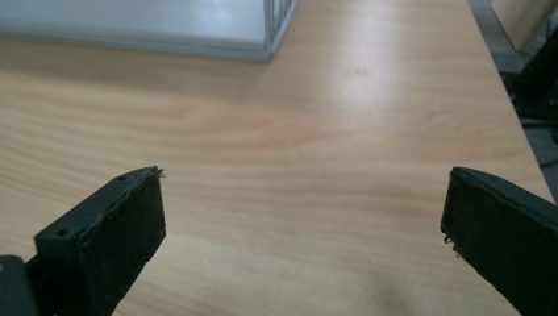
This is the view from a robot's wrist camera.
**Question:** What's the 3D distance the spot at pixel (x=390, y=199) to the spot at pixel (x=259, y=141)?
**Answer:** ~0.089 m

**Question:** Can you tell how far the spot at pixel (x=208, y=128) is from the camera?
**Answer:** ~0.202 m

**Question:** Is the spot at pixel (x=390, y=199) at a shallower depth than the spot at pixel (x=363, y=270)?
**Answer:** no

